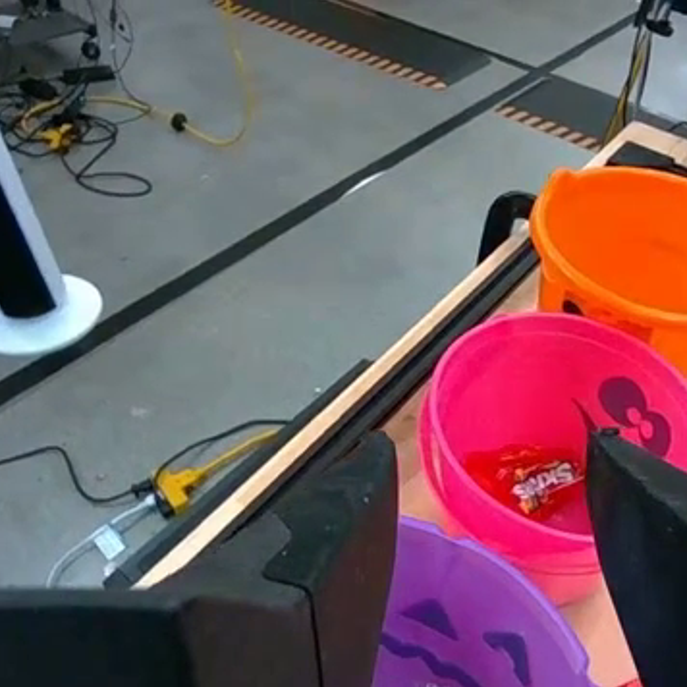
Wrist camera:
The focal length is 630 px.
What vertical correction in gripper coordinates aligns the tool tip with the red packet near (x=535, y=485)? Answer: down by 158 millimetres
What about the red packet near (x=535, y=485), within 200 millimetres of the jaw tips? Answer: no
